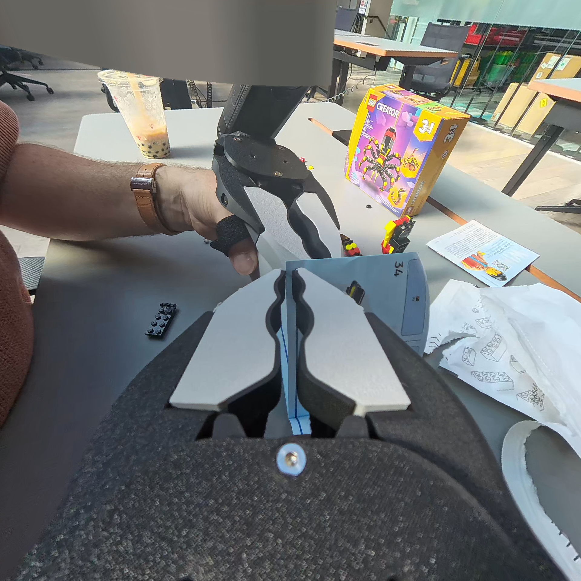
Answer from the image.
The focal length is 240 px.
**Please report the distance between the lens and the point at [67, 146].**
85.5 in

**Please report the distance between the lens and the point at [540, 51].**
109.6 in

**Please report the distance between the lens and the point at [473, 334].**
9.9 in

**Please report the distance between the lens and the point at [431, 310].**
10.9 in

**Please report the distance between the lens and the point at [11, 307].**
7.8 in

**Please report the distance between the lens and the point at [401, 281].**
6.1 in

